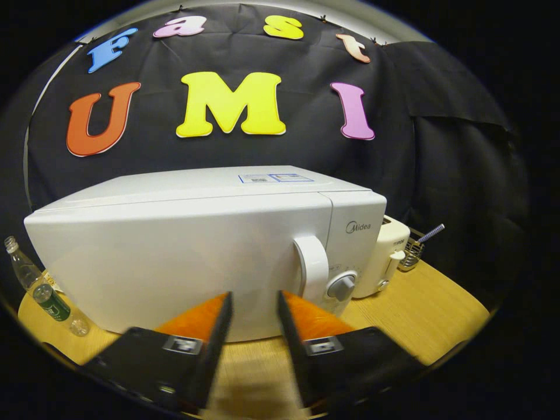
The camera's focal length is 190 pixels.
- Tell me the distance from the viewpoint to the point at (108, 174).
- 38.3cm
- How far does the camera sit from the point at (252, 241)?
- 13.3cm
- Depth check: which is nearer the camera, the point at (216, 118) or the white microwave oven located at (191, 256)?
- the white microwave oven located at (191, 256)
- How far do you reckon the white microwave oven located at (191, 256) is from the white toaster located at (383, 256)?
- 27.0cm
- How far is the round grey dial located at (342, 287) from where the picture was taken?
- 18.0cm
